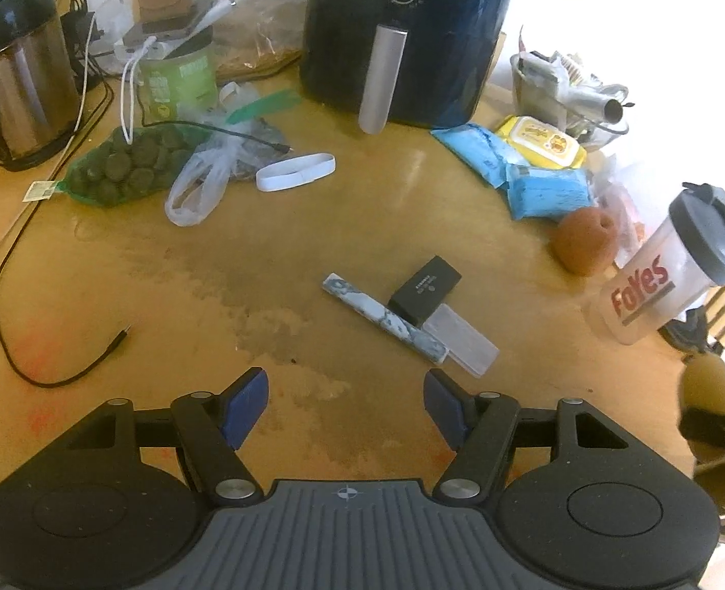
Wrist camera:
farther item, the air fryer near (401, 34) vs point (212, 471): the air fryer near (401, 34)
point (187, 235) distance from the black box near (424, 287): 0.226 m
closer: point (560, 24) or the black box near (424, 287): the black box near (424, 287)
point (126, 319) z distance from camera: 0.281 m
